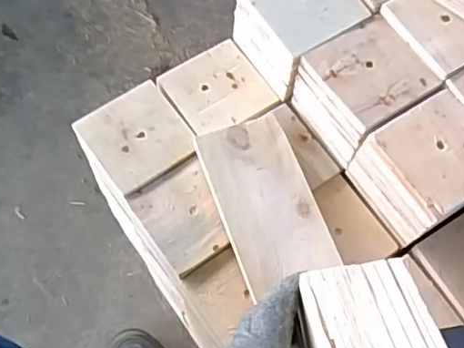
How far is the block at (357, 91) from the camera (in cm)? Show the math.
Opposite edges: (308, 125), (405, 42)
Physical span ≈ 11.9 cm
Apparent span = √((405 - 308)² + (125 - 42)²) = 128 px
Focal length ≈ 560 px
Distance = focal length · physical span / apparent span = 560 · 11.9 / 128 = 52.1 cm
